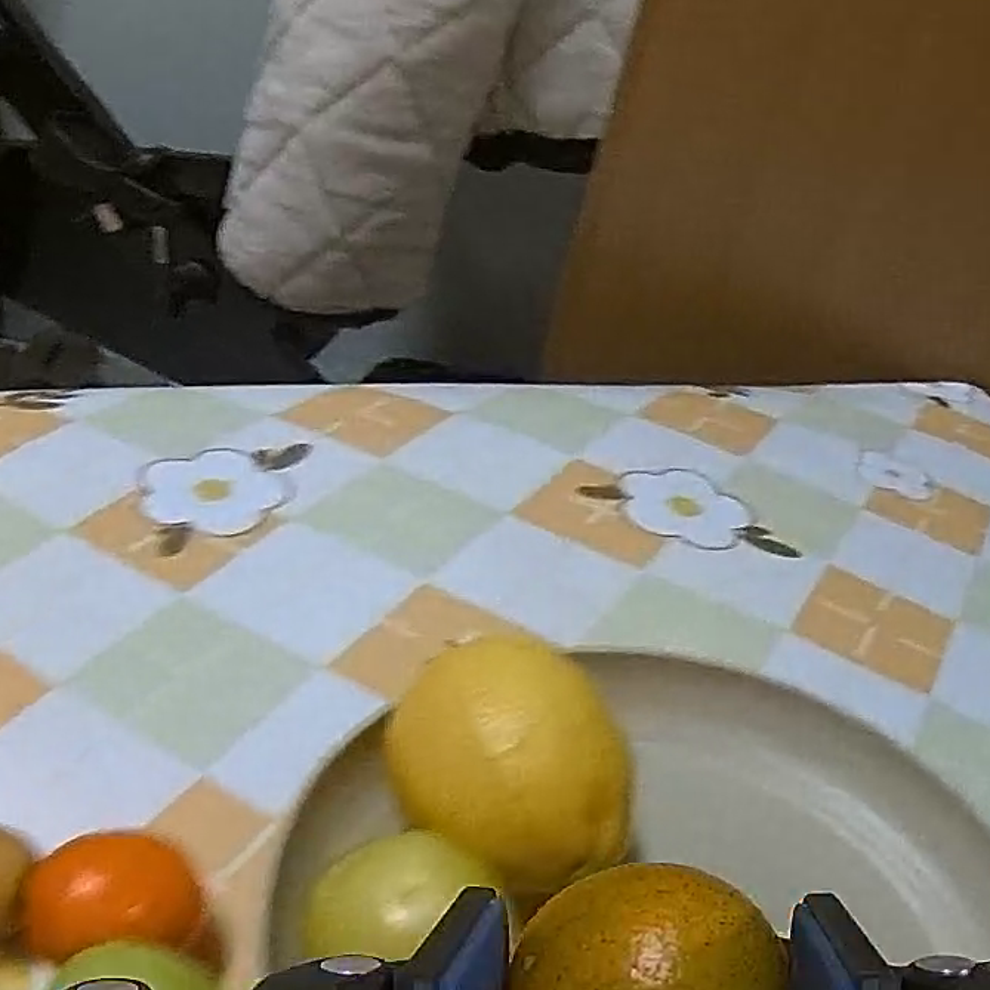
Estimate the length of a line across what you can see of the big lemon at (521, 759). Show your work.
Physical size ≈ 5.1 cm
Edge pixels: (407, 817), (609, 716)
Size in pixels = √((609 - 407)² + (817 - 716)²) = 226 px
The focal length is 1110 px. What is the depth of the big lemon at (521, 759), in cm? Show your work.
Distance = focal length × physical size / size in pixels = 1110 × 5.1 / 226 = 25.0 cm
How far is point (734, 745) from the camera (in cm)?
31.0
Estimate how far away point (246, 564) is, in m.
0.343
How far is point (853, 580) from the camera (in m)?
0.422
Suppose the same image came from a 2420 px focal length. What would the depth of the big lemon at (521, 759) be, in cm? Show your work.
Distance = focal length × physical size / size in pixels = 2420 × 5.1 / 226 = 54.6 cm
